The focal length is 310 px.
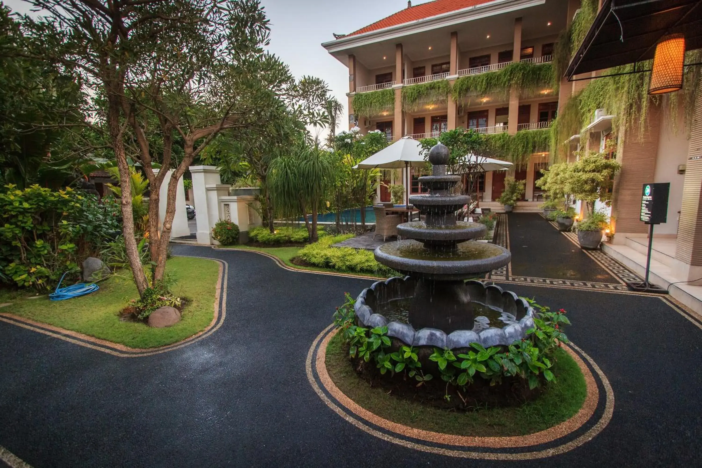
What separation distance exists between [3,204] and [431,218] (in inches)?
286

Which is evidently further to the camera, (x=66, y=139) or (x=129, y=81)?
(x=66, y=139)

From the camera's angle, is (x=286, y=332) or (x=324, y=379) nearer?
(x=324, y=379)

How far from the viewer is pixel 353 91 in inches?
959

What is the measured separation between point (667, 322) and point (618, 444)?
3.11 meters

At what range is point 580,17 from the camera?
1096 cm

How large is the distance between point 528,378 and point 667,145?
30.3 ft

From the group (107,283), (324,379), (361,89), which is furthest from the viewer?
(361,89)

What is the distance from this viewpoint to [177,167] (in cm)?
570

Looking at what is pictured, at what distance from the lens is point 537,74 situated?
18797mm

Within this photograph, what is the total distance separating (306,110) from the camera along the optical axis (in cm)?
543

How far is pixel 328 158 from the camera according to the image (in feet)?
33.6

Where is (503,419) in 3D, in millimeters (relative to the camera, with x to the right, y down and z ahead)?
(1317, 1602, 2641)

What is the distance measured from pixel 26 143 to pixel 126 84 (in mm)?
3761

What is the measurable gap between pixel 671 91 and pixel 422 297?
4.59 meters

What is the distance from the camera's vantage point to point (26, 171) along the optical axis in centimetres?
605

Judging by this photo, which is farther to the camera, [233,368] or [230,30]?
[230,30]

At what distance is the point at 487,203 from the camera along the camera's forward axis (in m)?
21.9

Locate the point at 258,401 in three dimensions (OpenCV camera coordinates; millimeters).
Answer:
(-884, 1606, 2932)

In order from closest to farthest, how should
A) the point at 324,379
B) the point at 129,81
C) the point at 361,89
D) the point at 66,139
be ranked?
the point at 324,379 < the point at 129,81 < the point at 66,139 < the point at 361,89

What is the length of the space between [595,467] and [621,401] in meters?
1.02

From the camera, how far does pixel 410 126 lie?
25344 mm

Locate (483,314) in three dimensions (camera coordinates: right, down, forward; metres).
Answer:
(1.82, 1.11, 4.20)
